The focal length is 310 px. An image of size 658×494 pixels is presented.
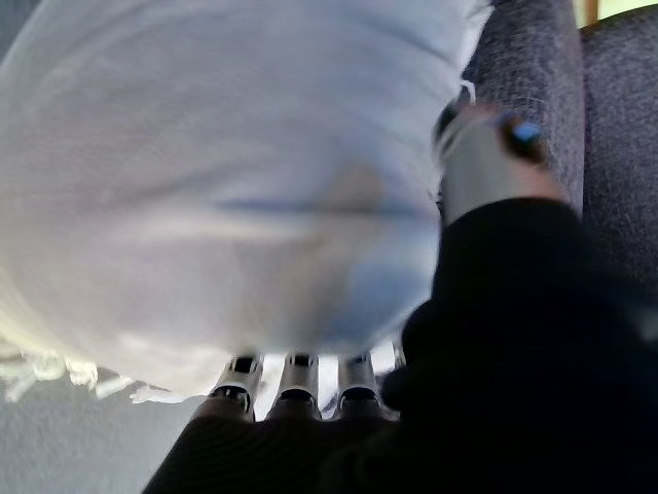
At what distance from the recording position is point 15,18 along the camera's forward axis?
0.731 ft

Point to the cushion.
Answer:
(207, 197)
